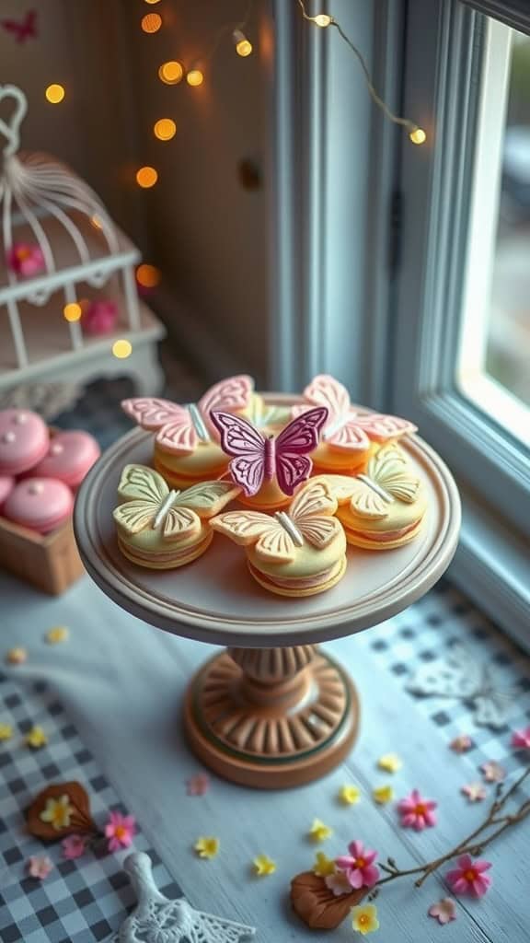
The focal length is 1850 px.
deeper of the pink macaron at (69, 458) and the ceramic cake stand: the pink macaron
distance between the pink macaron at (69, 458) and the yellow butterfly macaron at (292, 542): 0.29 metres
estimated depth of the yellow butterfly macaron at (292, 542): 0.99 metres
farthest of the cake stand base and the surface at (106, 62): the surface at (106, 62)
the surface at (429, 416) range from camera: 1.24 metres
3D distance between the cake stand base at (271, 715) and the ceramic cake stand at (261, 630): 0.17 metres
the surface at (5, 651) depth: 1.21 metres
